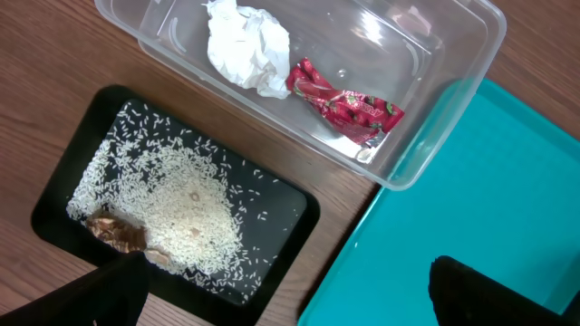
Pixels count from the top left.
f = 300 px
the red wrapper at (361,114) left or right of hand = Right
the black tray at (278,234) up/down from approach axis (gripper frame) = Down 16.8 centimeters
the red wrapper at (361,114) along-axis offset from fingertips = 22.9 centimeters
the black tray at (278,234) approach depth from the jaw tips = 21.9 centimeters
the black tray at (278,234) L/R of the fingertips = Left
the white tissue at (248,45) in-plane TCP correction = Left 4.4 centimeters and up 4.8 centimeters
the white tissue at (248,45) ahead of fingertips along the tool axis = 25.7 centimeters
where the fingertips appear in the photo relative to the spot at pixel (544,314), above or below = Above
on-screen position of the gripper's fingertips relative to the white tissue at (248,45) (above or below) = Below
